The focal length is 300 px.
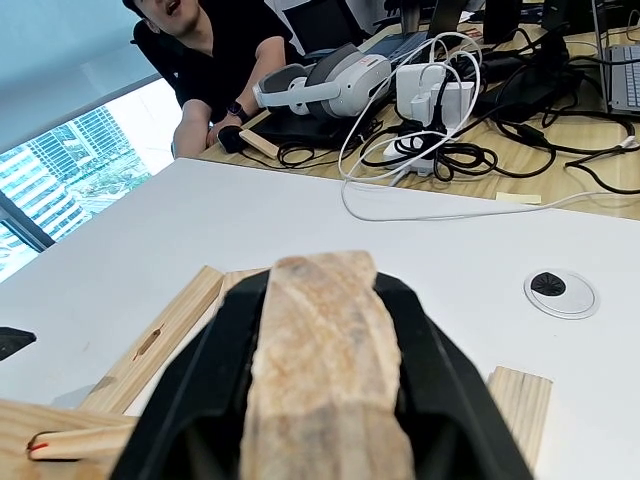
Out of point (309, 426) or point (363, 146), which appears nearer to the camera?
point (309, 426)

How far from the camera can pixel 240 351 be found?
0.063m

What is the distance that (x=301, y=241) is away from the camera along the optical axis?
361 mm

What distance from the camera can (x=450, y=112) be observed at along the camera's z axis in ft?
1.424

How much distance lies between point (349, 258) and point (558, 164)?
1.293ft

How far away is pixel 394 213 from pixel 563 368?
20.9 centimetres

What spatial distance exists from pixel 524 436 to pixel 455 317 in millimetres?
97

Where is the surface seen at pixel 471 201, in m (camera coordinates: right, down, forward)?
(0.168, -0.063, 0.336)

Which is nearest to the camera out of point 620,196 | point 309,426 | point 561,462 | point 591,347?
point 309,426

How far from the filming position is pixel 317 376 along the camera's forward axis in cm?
6.0

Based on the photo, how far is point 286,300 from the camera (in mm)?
67

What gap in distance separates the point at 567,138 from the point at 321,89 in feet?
1.220

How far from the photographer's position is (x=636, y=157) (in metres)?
0.329

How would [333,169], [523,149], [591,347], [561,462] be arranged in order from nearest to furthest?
1. [561,462]
2. [591,347]
3. [523,149]
4. [333,169]

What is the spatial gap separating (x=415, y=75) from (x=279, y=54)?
1.888 feet

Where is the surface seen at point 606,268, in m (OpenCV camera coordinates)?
(0.239, 0.008, 0.252)

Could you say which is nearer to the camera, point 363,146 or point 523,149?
point 523,149

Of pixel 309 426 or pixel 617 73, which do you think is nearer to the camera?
pixel 309 426

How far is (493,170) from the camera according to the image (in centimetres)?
37.1

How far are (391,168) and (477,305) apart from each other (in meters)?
0.242

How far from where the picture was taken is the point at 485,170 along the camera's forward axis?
1.230ft

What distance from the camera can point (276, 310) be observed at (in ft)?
0.217

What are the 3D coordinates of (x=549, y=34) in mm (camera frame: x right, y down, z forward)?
(396, -386, 515)
